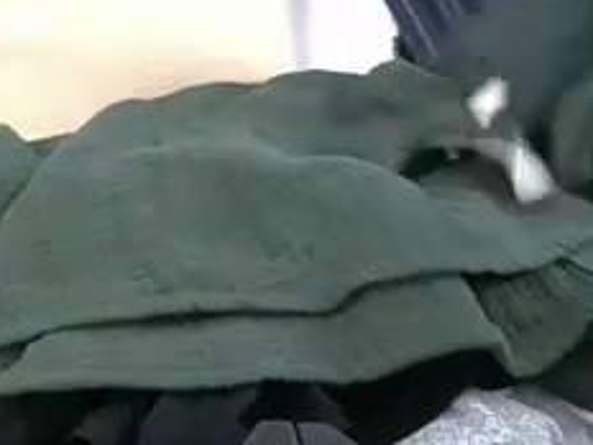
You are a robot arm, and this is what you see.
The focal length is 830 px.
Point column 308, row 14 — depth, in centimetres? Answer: 45.7
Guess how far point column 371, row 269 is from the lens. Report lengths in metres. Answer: 0.232
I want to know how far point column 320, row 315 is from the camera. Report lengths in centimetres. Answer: 22.5
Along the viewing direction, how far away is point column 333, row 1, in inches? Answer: 19.3
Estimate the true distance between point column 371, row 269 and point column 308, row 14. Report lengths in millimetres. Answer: 257
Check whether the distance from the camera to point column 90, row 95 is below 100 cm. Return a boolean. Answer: True
